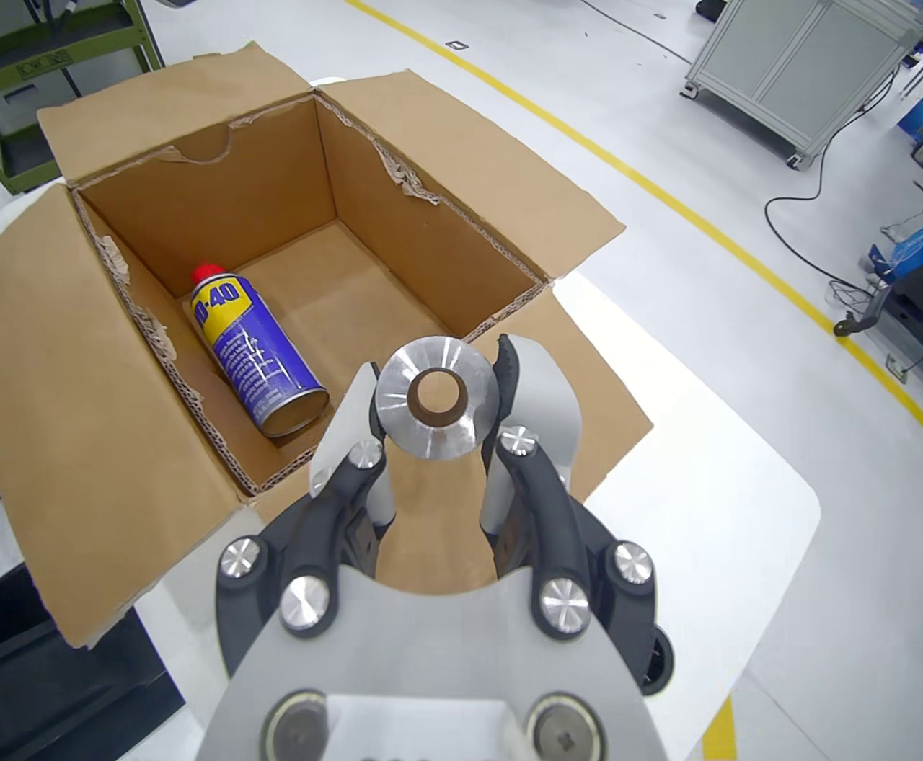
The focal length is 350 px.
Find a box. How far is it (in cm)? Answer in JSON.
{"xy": [288, 174], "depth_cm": 36.6}
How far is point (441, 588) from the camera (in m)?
0.180
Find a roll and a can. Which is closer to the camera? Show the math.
Roll: at (463, 426), depth ≈ 10.6 cm
Can: at (254, 344), depth ≈ 30.1 cm
Depths: 10.6 < 30.1
Answer: roll
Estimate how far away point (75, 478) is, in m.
0.173
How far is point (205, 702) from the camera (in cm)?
25.0
